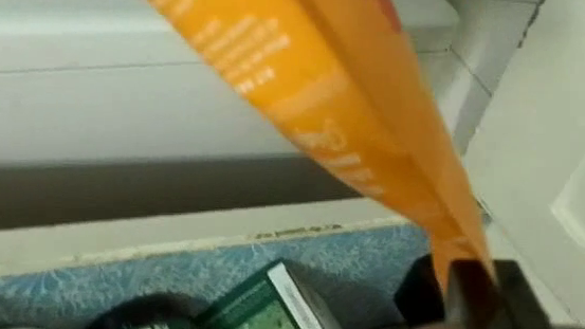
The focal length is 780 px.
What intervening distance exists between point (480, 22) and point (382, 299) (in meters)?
0.223

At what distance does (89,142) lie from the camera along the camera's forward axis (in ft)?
1.522

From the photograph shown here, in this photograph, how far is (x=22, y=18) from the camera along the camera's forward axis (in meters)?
0.393

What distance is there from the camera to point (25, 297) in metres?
0.375

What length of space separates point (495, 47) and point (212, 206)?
9.31 inches

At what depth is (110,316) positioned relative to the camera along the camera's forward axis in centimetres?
41.3

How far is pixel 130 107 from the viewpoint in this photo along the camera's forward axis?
459 millimetres

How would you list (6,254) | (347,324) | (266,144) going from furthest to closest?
1. (347,324)
2. (266,144)
3. (6,254)

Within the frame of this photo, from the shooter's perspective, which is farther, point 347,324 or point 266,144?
point 347,324

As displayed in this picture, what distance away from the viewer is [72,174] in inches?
18.72

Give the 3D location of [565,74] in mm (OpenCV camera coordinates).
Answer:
(155, -51, 436)

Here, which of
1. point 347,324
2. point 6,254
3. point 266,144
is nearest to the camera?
point 6,254

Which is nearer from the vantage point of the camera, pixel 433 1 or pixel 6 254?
pixel 6 254

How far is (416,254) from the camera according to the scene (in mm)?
573

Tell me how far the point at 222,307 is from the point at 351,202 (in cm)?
11.4

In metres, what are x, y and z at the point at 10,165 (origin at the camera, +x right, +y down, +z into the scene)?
(-0.158, 0.001, 0.447)

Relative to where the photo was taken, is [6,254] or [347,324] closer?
[6,254]

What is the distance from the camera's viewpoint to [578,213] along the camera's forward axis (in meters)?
0.454

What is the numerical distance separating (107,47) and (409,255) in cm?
26.9

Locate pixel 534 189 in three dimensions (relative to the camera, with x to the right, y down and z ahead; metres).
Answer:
(0.152, 0.016, 0.480)

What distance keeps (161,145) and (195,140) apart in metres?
0.023

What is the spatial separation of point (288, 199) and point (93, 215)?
0.156 m

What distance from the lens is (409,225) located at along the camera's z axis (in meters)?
0.534
